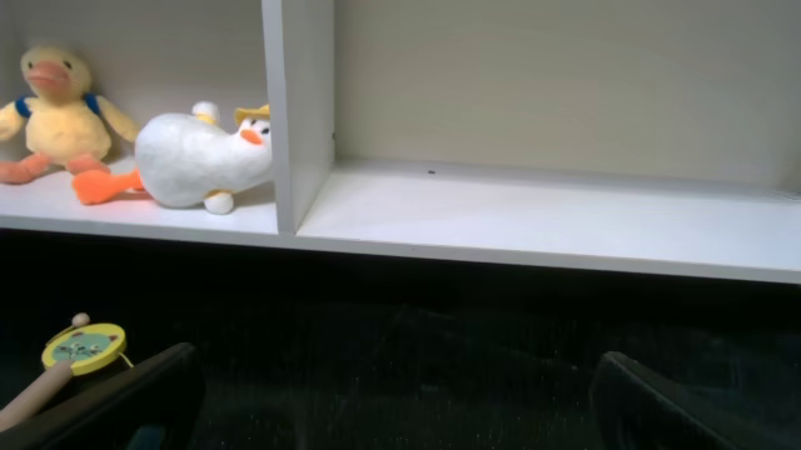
Prompt: If this image were mirrored top-to-bottom, would the yellow plush duck at pixel (68, 138) then be to the left or right of the white plush duck at pixel (202, 164)?
Response: left

Prompt: If the wrist camera rolled 180 degrees about its lens axis, on which side of the yellow plush duck at pixel (68, 138) would the white plush duck at pixel (202, 164) appear, right or left?
Response: left

